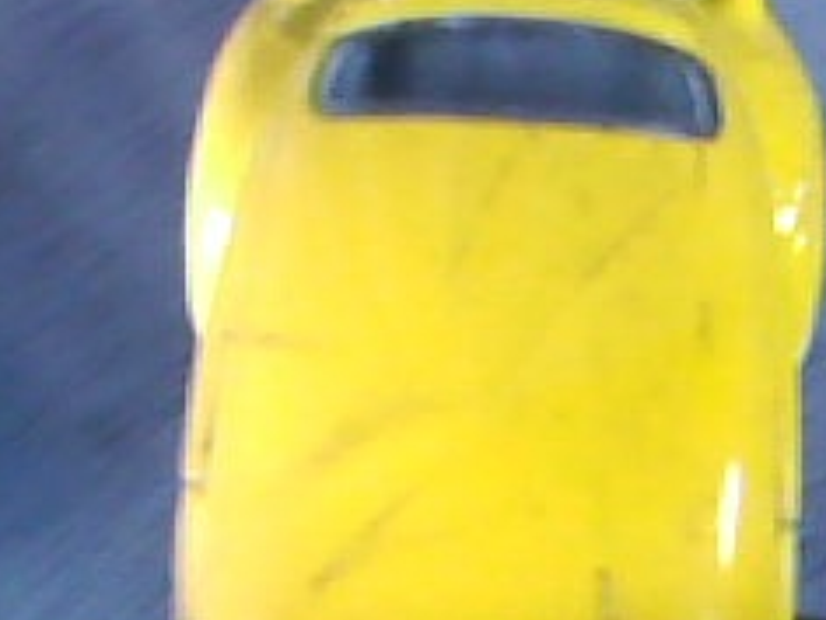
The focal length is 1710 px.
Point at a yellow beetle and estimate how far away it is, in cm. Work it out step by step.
Position in the image: (509, 173)
Endpoints: (178, 543), (794, 552)
Apparent size = sqrt((794 - 178)^2 + (552 - 543)^2) = 616 px
Actual size: about 3.8 cm
Depth = focal length * actual size / apparent size = 1710 * 3.8 / 616 = 10.5 cm
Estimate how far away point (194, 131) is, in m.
0.306
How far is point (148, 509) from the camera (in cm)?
29.3
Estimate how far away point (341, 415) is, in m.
0.103
